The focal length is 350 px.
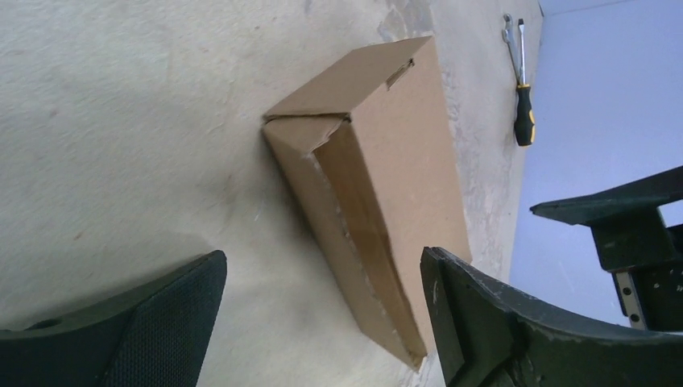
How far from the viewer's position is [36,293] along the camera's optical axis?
0.105 m

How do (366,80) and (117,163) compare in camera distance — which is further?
(366,80)

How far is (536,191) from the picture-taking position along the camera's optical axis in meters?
0.709

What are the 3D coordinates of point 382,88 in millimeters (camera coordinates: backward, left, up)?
(-152, -16, 47)

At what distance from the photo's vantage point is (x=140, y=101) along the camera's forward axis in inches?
4.80

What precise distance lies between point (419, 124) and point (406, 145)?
0.056 ft

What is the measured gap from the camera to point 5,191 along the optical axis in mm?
97

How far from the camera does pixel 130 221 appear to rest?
0.405 ft

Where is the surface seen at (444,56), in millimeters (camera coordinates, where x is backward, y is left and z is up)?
(-327, -94, 131)

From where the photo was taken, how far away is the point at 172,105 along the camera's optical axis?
131mm

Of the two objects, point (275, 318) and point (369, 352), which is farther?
point (369, 352)

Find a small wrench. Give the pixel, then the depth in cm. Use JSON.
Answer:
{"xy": [508, 33], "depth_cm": 48.5}

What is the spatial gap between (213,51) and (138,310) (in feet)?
0.339

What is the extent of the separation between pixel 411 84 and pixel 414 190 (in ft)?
0.179

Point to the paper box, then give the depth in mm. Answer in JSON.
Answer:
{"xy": [378, 161], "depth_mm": 155}

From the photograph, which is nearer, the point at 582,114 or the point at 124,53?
the point at 124,53

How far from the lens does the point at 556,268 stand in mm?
673

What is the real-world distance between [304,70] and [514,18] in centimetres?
47.5

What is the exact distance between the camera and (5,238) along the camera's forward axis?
0.321 feet
